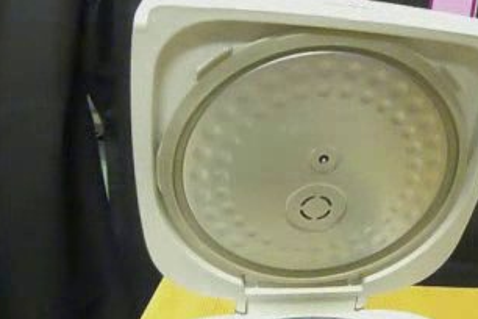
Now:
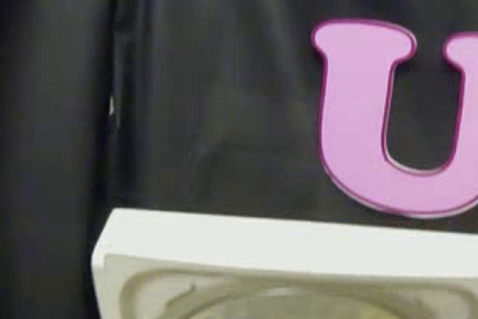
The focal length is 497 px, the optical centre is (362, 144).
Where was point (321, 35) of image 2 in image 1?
out of view
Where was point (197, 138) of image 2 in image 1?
hidden
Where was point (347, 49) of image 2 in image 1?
out of view
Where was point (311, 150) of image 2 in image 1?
hidden
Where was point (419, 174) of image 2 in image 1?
hidden
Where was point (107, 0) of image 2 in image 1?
out of view
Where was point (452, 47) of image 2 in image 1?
out of view
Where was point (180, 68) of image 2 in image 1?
out of view
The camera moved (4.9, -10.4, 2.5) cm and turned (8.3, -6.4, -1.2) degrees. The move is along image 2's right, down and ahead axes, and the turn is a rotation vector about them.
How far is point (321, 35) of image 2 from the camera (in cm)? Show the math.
Same point in image 1: out of view, so can't triangulate
Depth ≈ 66.0 cm
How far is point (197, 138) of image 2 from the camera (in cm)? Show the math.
Same point in image 1: hidden, so can't triangulate
Depth ≈ 65.2 cm
